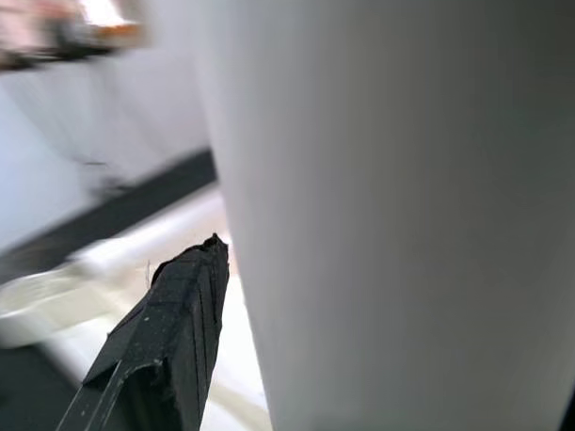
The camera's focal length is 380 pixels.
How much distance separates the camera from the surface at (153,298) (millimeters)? Looks like 73mm.
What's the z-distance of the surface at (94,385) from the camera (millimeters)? It's 61mm away.
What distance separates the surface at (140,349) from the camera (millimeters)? It's 62mm away.
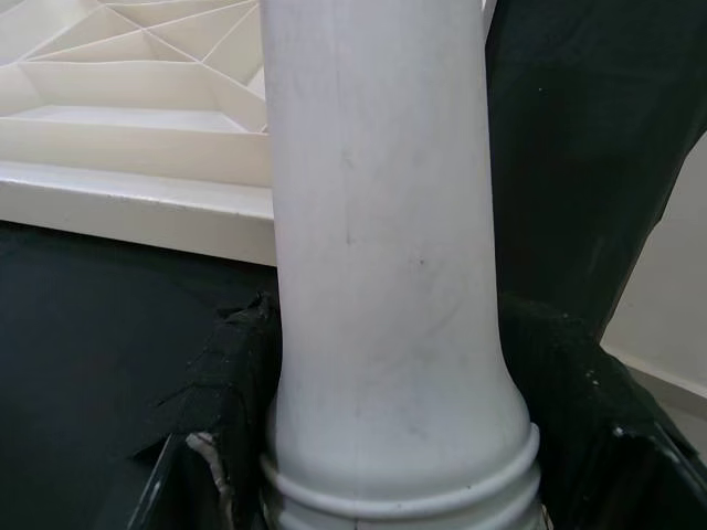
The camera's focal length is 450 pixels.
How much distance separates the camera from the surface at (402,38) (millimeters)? Looks like 62mm.
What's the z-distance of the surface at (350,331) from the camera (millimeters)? It's 65mm away.
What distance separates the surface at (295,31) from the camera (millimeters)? It's 64mm away.
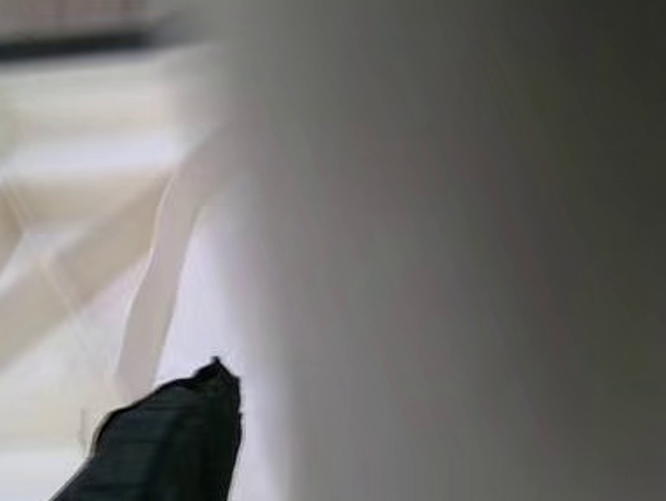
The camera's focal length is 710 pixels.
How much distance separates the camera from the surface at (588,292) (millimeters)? Looks like 48mm.
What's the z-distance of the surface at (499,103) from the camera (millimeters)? It's 44mm away.
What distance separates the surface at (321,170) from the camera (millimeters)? It's 52mm away.
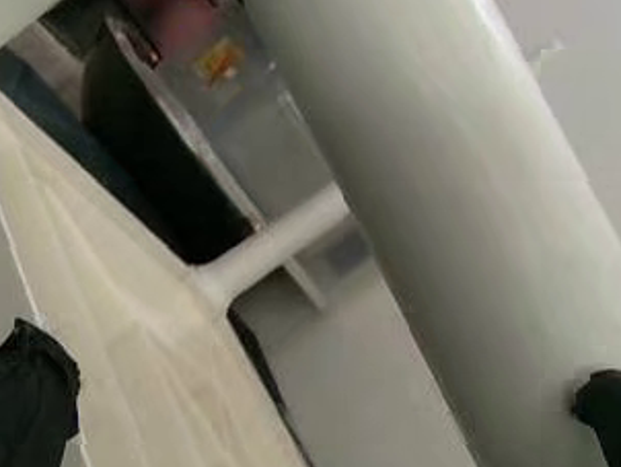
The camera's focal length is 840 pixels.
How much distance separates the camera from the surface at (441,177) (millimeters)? Looks like 110mm.
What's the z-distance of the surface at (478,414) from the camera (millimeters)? It's 110mm away.
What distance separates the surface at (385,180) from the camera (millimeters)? It's 113mm away.
